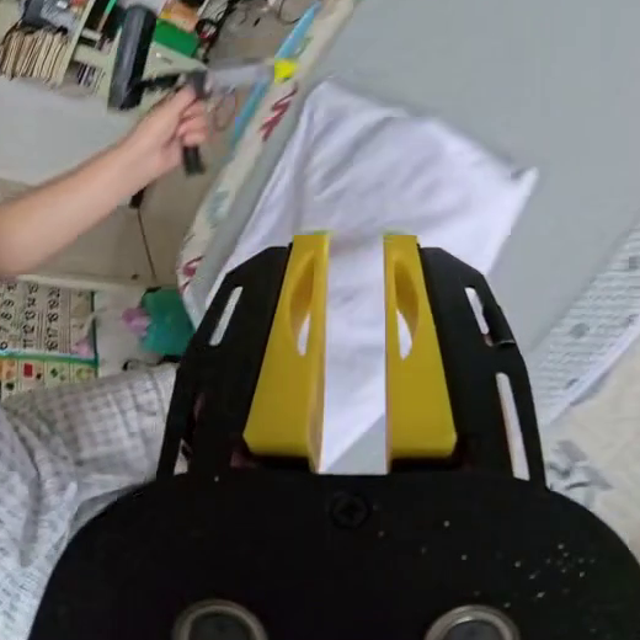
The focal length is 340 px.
<question>Which is further off, point x=347, y=1 or point x=202, y=1?</question>
<answer>point x=202, y=1</answer>
<question>Which is further off, point x=528, y=37 or point x=180, y=37?</question>
<answer>point x=180, y=37</answer>
<question>Which is further off, point x=133, y=264 or point x=180, y=56?</question>
<answer>point x=133, y=264</answer>
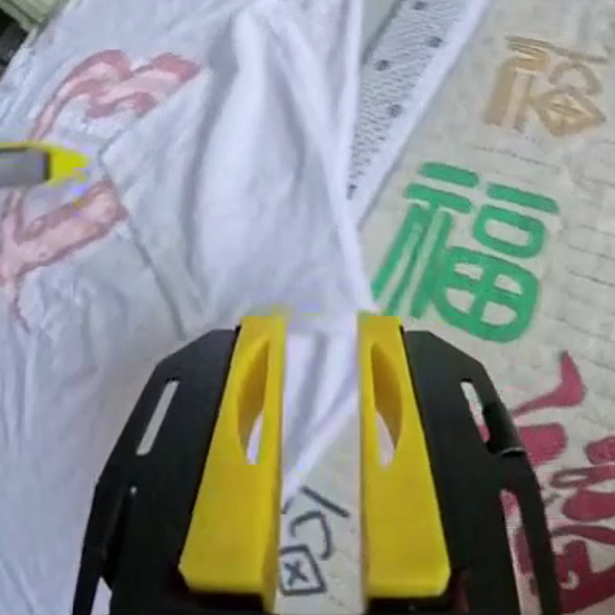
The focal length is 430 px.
<question>Which is further off, point x=340, y=41 or point x=474, y=127?</question>
<answer>point x=340, y=41</answer>
<question>Which is further off, point x=556, y=24 or point x=73, y=48?</question>
<answer>point x=73, y=48</answer>
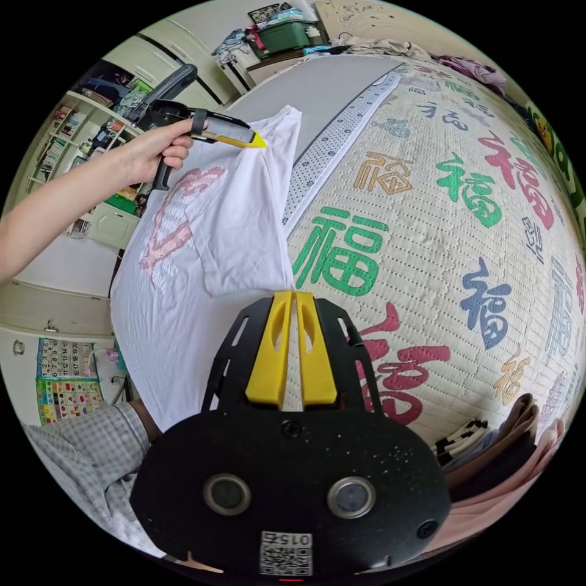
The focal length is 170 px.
<question>Which is further off, point x=226, y=440 or point x=384, y=180?</question>
<answer>point x=384, y=180</answer>
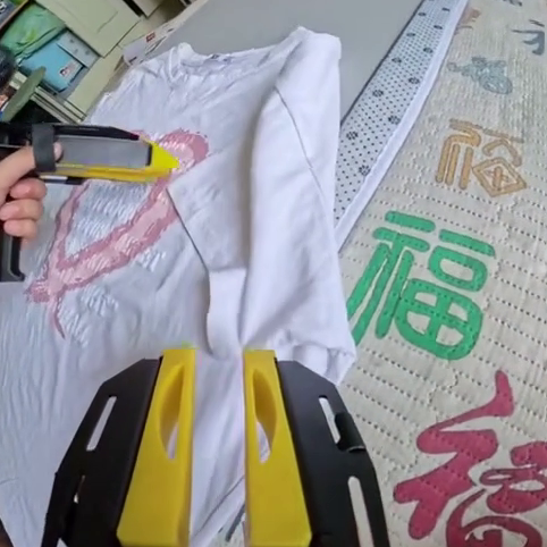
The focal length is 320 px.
<question>Which is further off, point x=18, y=465 or point x=456, y=479?</question>
<answer>point x=18, y=465</answer>
